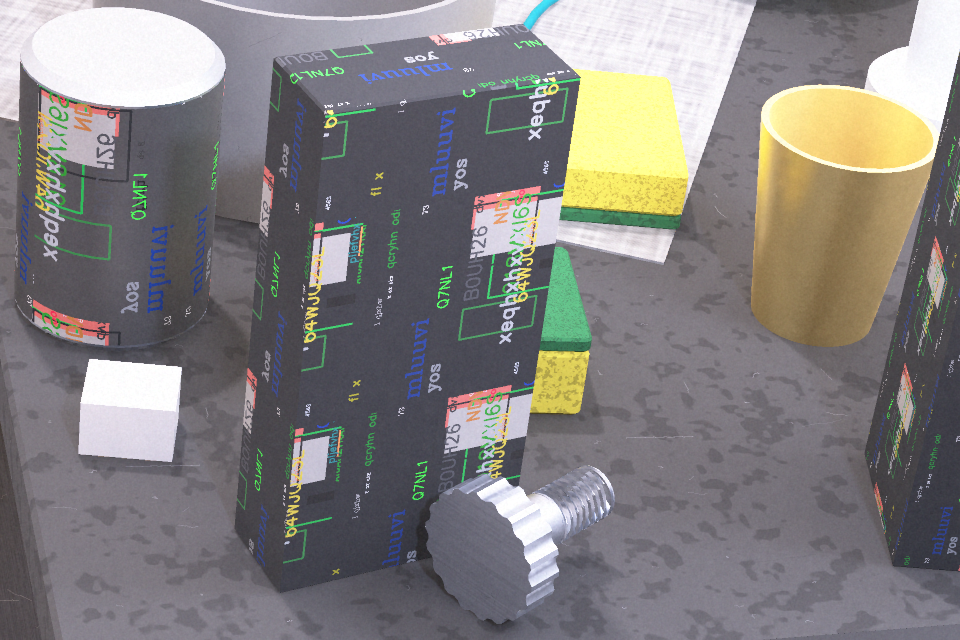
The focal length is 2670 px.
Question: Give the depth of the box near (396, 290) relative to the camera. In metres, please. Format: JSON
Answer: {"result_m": 0.841}

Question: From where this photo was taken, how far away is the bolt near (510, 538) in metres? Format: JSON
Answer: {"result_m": 0.864}

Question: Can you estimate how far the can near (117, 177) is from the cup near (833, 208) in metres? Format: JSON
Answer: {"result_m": 0.272}

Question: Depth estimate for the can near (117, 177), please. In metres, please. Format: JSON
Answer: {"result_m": 0.954}

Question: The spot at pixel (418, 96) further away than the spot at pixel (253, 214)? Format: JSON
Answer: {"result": false}

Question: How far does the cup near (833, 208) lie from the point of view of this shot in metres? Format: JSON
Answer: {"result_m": 1.017}

